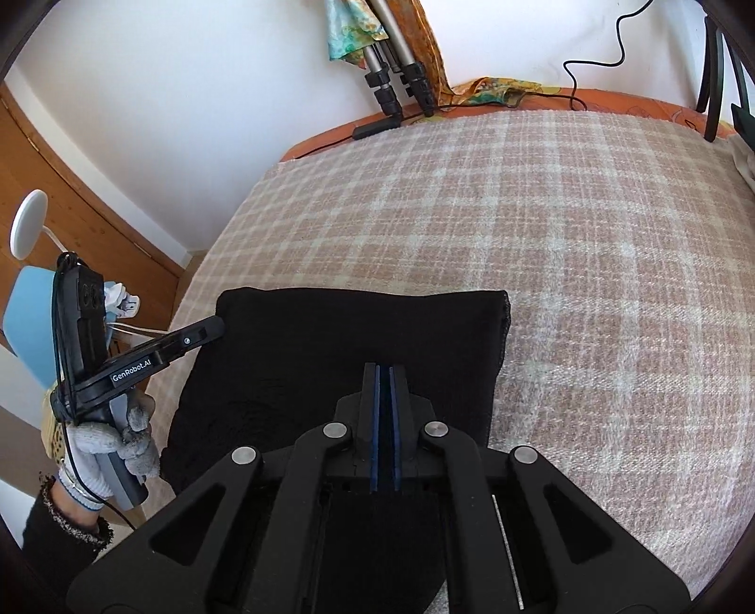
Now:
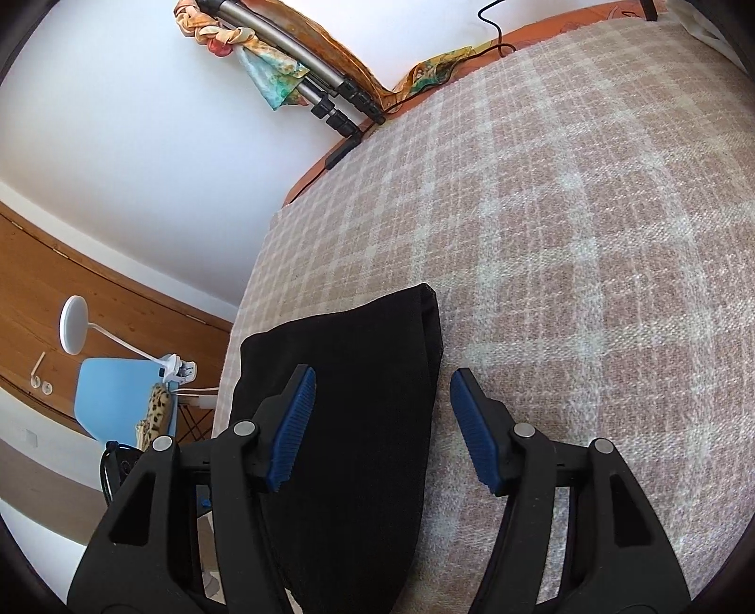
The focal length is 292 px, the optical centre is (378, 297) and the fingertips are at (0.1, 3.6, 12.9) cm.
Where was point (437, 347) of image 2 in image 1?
[504, 357]
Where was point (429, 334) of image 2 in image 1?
[500, 343]
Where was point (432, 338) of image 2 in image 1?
[500, 348]
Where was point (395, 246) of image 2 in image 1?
[449, 245]
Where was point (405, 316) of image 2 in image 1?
[488, 319]
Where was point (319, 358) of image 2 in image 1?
[353, 336]
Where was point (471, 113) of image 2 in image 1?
[540, 149]
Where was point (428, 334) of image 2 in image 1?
[500, 342]
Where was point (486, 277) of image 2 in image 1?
[549, 304]
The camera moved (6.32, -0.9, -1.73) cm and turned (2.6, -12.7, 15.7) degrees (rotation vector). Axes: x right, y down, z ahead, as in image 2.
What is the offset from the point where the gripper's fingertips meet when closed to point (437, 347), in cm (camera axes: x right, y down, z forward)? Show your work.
Match in image 1: (504, 357)
Lens distortion: small
Without the rotation = (504, 357) rotated by (-2.6, 12.7, -15.7) degrees = (607, 329)
Parallax in x = 607 - 437 = 170 px
Pixels from centre = 607 - 378 = 229 px
Depth = (focal length * move right - pixels from centre * move ahead) / parallax = (292 * 6.32 - 229 * (-1.73)) / 170 = (1845.44 - (-396.17)) / 170 = 2241.61 / 170 = 13.2 cm
Right of the camera = (x - centre x) * depth / focal length = (437 - 378) * 13.2 / 292 = 2.7 cm
Down from the camera = (y - centre y) * depth / focal length = (347 - 297) * 13.2 / 292 = 2.3 cm
From the fingertips = (right, down, depth) - fingertips = (2.7, 2.3, 13.2) - (0.1, 3.6, 12.9) = (2.6, -1.3, 0.3) cm
Would closing now pinch that exact spot? maybe
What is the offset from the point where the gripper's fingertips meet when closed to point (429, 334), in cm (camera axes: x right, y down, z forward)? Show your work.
Match in image 1: (500, 343)
Lens distortion: small
Without the rotation = (500, 343) rotated by (-2.6, 12.7, -15.7) degrees = (597, 314)
Parallax in x = 597 - 429 = 168 px
Pixels from centre = 597 - 378 = 219 px
Depth = (focal length * move right - pixels from centre * move ahead) / parallax = (292 * 6.32 - 219 * (-1.73)) / 168 = (1845.44 - (-378.87)) / 168 = 2224.31 / 168 = 13.2 cm
Right of the camera = (x - centre x) * depth / focal length = (429 - 378) * 13.2 / 292 = 2.3 cm
Down from the camera = (y - centre y) * depth / focal length = (334 - 297) * 13.2 / 292 = 1.7 cm
From the fingertips = (right, down, depth) - fingertips = (2.3, 1.7, 13.2) - (0.1, 3.6, 12.9) = (2.2, -1.9, 0.3) cm
Would closing now pinch that exact spot? maybe
